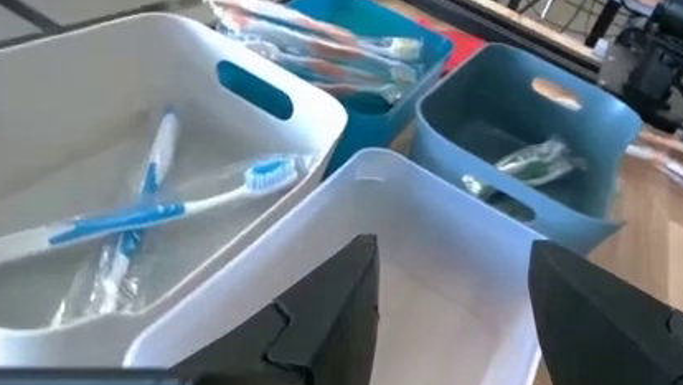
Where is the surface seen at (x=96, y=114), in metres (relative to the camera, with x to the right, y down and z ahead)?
(-0.136, -0.044, 0.317)

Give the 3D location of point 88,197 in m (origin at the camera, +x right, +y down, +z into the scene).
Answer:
(-0.134, 0.002, 0.303)

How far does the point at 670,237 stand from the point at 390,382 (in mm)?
311

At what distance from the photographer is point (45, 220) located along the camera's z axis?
0.933 feet

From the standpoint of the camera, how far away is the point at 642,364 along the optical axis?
0.201 ft

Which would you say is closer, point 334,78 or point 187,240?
point 187,240

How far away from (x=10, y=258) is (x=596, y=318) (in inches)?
9.59

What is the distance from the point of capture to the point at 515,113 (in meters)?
0.459

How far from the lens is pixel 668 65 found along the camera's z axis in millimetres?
577

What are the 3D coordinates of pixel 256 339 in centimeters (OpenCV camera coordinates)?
(-1.0, 1.8, 6.8)

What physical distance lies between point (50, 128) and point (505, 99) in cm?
34.1

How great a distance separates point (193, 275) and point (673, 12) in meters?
0.583

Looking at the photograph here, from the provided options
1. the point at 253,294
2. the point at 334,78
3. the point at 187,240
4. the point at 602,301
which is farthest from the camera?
the point at 334,78

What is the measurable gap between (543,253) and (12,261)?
23.2cm

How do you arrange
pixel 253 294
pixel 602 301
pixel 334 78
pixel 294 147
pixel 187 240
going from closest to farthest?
pixel 602 301 < pixel 253 294 < pixel 187 240 < pixel 294 147 < pixel 334 78

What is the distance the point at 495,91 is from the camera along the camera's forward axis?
45.8cm

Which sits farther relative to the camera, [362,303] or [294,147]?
[294,147]

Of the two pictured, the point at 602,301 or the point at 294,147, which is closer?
the point at 602,301

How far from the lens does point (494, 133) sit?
18.47 inches

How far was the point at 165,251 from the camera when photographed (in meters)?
0.280

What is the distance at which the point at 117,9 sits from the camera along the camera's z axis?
7.394 feet

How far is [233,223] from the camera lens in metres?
0.294
